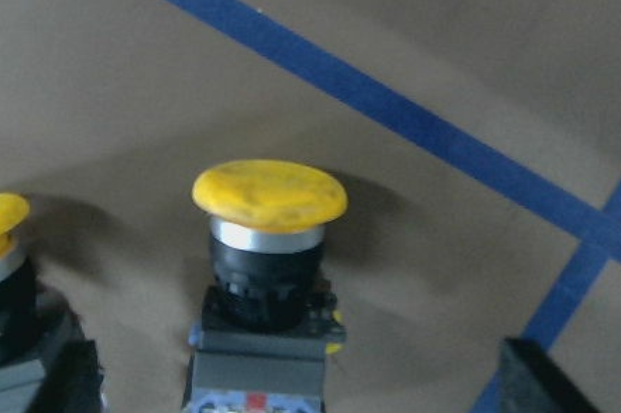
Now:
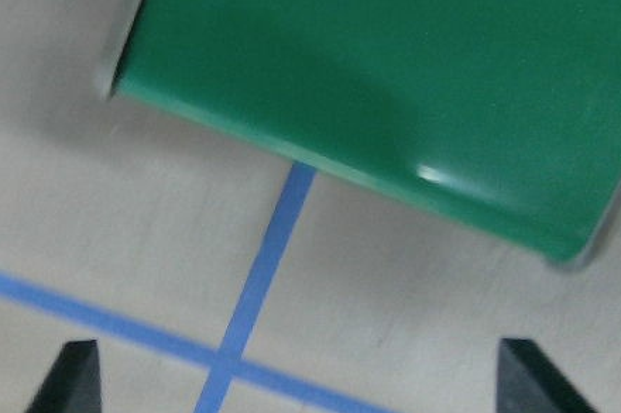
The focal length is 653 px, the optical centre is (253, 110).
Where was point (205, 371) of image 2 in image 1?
[574, 236]
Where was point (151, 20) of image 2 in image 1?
out of view
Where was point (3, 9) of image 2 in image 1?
out of view
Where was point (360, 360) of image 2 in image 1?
out of view
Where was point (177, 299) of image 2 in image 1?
[558, 121]
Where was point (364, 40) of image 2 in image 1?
out of view
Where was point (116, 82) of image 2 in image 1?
out of view
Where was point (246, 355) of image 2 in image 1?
out of view
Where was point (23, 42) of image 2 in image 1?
out of view
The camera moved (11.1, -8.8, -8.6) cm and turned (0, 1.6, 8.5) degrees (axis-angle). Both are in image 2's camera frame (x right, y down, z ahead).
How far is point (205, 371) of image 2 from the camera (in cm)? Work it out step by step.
In image 1: (574, 236)
Lens distortion: small
With the camera's turn undone = (574, 236) rotated by (0, -1.6, -8.5) degrees = (567, 187)
Shift in x = 567 - 205 = 362 px
Pixels from centre = 567 - 253 = 314 px
Depth = (focal length × move right - pixels from centre × move ahead) / shift = (653 × 11.1 - 314 × (-8.6)) / 362 = (7248.3 - (-2700.4)) / 362 = 9948.7 / 362 = 27.5 cm
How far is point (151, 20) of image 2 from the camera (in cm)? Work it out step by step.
In image 1: out of view, so can't triangulate
Depth ≈ 18.3 cm
